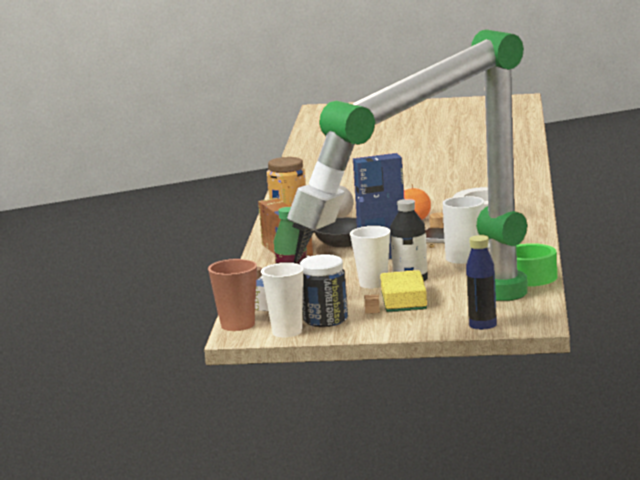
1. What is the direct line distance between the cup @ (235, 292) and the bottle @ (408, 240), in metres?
Approximately 0.35 metres.
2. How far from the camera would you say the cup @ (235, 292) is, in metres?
Maybe 3.12 metres.
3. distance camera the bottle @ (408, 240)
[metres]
3.29 metres.
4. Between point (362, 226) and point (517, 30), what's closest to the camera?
The closer one is point (362, 226).
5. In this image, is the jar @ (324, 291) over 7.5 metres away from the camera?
No.
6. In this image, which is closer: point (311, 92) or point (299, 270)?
Point (299, 270), I think.
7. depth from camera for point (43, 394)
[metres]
It's 4.71 metres away.
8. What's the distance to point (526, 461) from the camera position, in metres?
The depth is 4.12 metres.
